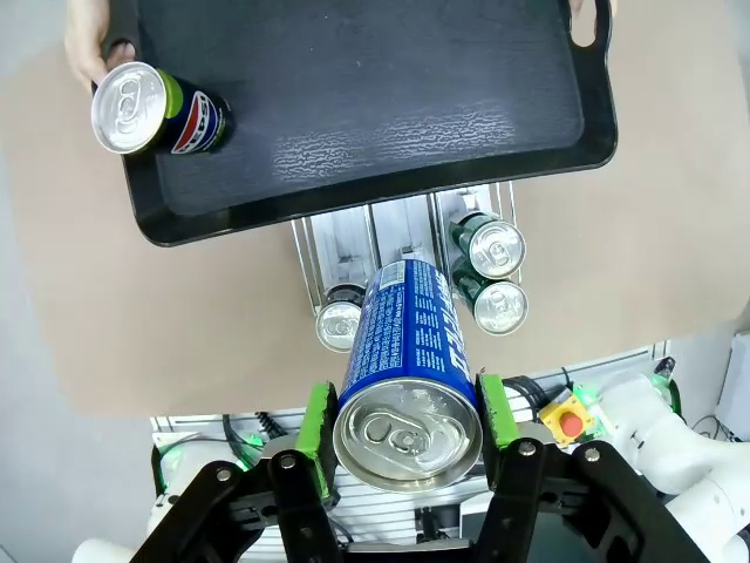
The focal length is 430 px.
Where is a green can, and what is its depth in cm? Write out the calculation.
Location: (498, 304)
Endpoints: (475, 319), (495, 280)
Apparent span = √((495 − 475)² + (319 − 280)²) = 44 px
Real span ≈ 4.0 cm
Depth = focal length × real span ÷ apparent span = 430 × 4.0 ÷ 44 = 39.1 cm
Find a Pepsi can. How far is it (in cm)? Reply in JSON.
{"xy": [407, 431], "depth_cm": 12.8}
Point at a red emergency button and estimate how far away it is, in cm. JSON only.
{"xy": [571, 425], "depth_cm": 62.4}
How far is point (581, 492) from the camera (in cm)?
8.9
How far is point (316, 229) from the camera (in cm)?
49.4
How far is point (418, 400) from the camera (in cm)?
12.8
